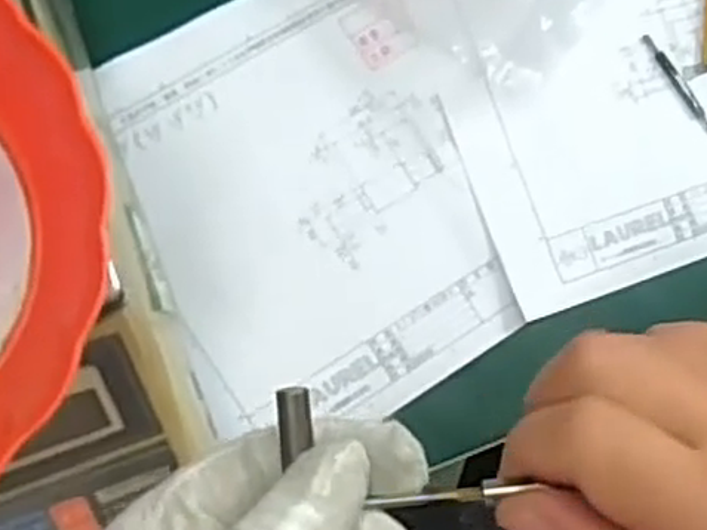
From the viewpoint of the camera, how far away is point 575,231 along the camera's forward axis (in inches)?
20.15

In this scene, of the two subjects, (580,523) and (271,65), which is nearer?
(580,523)

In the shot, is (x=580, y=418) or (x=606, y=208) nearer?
(x=580, y=418)

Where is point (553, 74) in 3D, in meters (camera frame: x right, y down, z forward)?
(0.103, -0.098, 0.523)

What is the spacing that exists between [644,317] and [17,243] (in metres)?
0.340

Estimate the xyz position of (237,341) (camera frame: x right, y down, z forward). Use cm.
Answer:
(-5.3, 3.6, 50.7)

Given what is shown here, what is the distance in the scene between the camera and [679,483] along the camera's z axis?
0.230 meters

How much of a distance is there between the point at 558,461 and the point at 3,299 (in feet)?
0.764

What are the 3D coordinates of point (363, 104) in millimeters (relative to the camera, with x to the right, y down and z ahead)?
(6, -80, 521)

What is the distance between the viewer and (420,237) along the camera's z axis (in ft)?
1.685

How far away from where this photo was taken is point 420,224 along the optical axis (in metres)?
0.514

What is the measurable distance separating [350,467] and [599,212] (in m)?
0.306

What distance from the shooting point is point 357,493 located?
9.72 inches

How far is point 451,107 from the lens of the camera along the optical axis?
0.519m

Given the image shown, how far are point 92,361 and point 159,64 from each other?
0.553ft

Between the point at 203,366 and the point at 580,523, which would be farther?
the point at 203,366

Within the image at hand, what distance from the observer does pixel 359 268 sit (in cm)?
51.2

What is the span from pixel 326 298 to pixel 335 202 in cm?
4.8

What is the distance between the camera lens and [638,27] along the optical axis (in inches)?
20.76

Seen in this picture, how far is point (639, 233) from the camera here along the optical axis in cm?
51.2

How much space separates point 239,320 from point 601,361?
0.289m
